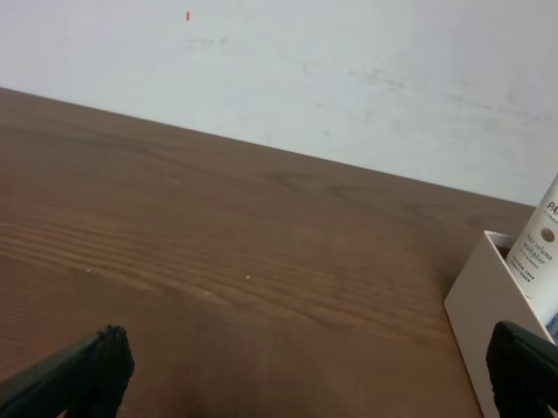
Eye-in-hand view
Along the viewing direction, how far away is point (301, 324) in centimeters? No need to be exact. Answer: 32 centimeters
checking depth order, point (371, 85) or point (50, 345) nearer the camera? Answer: Point (50, 345)
What depth would a depth sensor at the camera report for point (351, 317) in centimeters? No need to be exact. Answer: 33 centimeters
how far is it point (44, 308) to point (300, 50)
Measure in centimeters. No need to be exact. Answer: 44 centimeters
Which of these two is further from the camera: point (44, 308), point (372, 100)? Answer: Point (372, 100)
Measure how far point (351, 317) and point (372, 100) are from each other. Measure in centimeters. No need to be exact. Answer: 35 centimeters
camera to point (300, 50) distance pls
Measure in centimeters. No need to be exact. Answer: 54 centimeters
Measure point (301, 324) to point (50, 345), straight line. Measure in centimeters. No need to be exact. Answer: 18 centimeters
